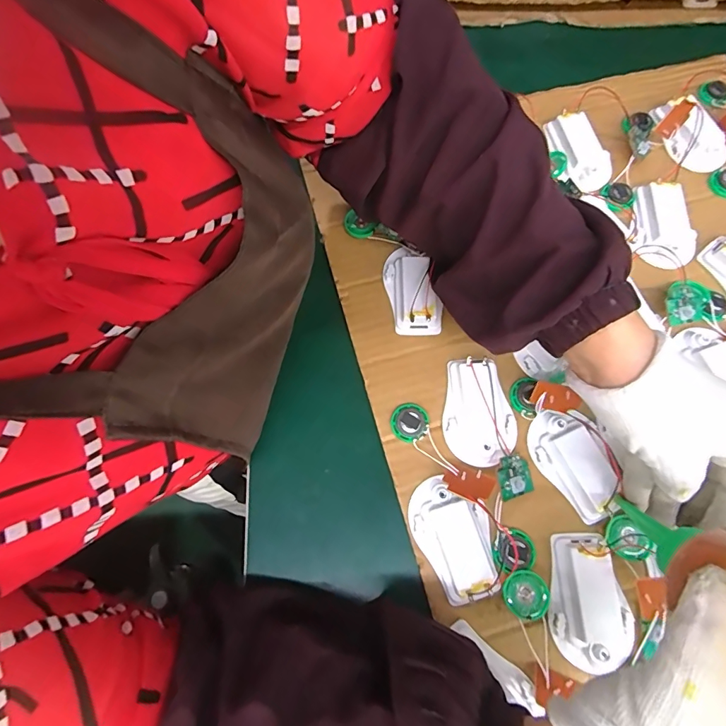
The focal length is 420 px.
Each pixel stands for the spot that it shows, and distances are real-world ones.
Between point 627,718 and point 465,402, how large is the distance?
187 millimetres

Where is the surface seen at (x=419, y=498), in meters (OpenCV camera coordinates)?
(0.040, 0.097, 0.301)

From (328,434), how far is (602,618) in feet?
0.698

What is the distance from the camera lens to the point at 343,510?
308mm

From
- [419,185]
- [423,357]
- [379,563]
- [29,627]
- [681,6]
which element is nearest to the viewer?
[29,627]

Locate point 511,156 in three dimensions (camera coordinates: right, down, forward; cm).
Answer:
(8.1, -11.3, 23.1)

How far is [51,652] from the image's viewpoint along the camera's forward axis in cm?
18.9

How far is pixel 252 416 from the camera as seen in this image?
0.887 feet

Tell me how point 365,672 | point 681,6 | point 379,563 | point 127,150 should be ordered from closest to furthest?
point 127,150, point 365,672, point 379,563, point 681,6

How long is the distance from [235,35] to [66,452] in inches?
7.73

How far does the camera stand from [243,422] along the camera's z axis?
26.1 cm

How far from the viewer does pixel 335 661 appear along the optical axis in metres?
0.230

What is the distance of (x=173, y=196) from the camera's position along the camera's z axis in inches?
7.29

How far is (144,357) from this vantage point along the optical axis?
0.642ft

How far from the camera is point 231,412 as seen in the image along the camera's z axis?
0.248 m

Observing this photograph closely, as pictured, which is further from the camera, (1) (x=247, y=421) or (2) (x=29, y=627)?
(1) (x=247, y=421)

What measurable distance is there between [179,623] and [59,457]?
138 mm

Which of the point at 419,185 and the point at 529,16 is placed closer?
the point at 419,185

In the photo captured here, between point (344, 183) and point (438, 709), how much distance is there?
0.296 metres

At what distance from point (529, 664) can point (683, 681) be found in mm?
141

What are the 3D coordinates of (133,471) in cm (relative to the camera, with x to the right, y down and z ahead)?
(-11.2, 5.3, 20.7)

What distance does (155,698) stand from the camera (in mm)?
210

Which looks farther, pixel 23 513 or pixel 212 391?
pixel 212 391
